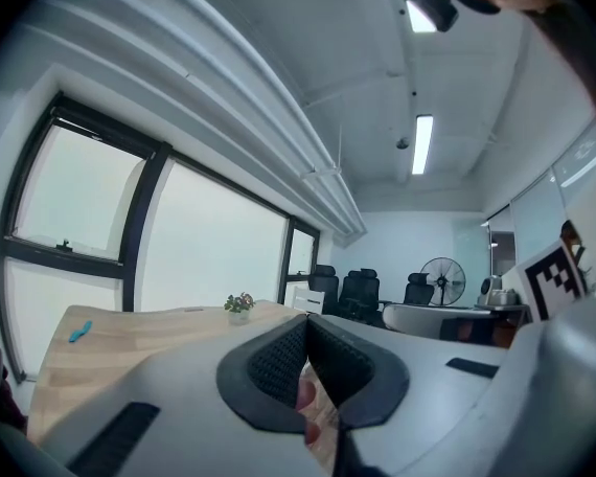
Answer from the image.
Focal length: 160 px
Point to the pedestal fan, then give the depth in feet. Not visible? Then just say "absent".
(x=447, y=284), 6.3 ft
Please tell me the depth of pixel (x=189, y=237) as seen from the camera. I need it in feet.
approx. 3.8 ft
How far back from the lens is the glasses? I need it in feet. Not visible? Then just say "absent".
absent
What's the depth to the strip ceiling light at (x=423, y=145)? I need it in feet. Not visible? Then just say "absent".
approx. 5.2 ft
